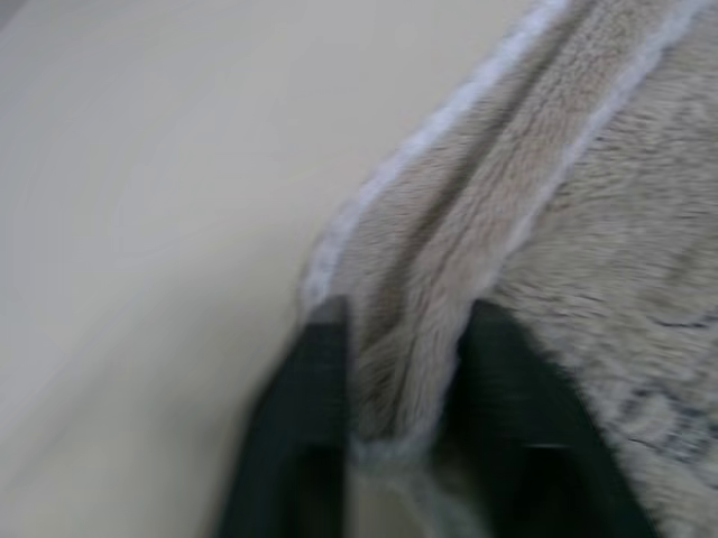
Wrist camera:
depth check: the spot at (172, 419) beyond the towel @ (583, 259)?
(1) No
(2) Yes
2
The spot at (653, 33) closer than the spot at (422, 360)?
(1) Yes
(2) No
2
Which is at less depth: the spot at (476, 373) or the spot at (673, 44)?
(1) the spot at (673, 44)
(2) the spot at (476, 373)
2
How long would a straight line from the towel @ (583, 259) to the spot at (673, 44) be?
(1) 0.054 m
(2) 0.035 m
1
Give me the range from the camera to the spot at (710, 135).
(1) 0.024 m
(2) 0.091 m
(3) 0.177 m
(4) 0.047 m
2
